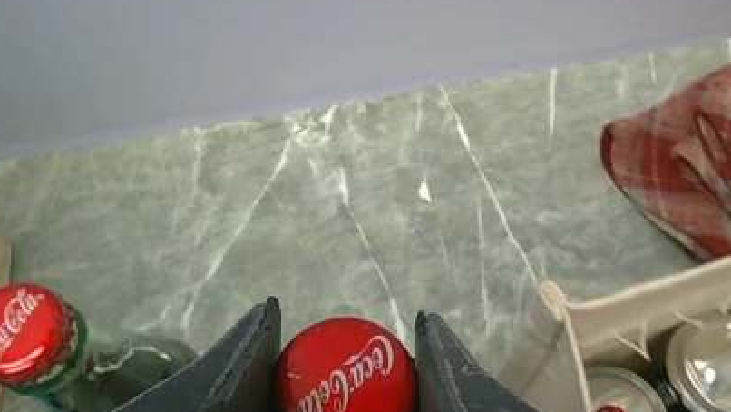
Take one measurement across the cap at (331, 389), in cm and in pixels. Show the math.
Real span: about 2.0 cm
Endpoints: (276, 389), (416, 389)
Apparent span = 416 - 276 = 140 px
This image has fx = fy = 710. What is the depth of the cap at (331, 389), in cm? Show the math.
Depth = focal length * real span / apparent span = 710 * 2.0 / 140 = 10.1 cm
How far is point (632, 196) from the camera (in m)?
0.51
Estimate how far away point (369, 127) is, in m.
0.55
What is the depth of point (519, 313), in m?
0.48
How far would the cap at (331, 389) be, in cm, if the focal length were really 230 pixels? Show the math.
Depth = focal length * real span / apparent span = 230 * 2.0 / 140 = 3.3 cm
